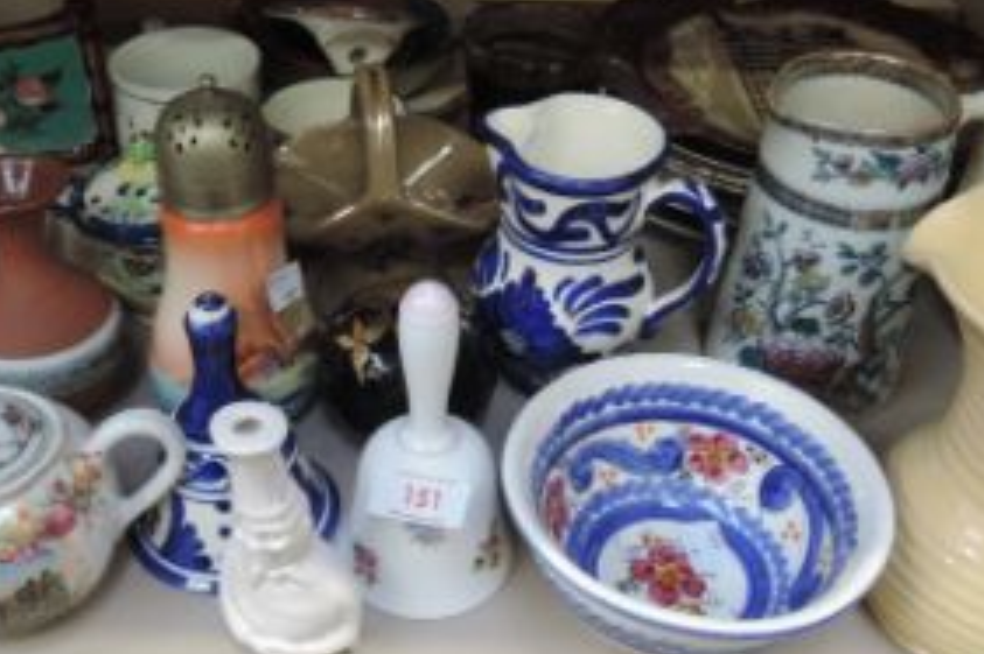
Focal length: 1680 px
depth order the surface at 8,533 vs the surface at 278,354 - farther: the surface at 278,354
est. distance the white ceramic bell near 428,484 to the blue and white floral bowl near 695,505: 138 mm
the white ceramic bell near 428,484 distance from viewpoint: 689 mm
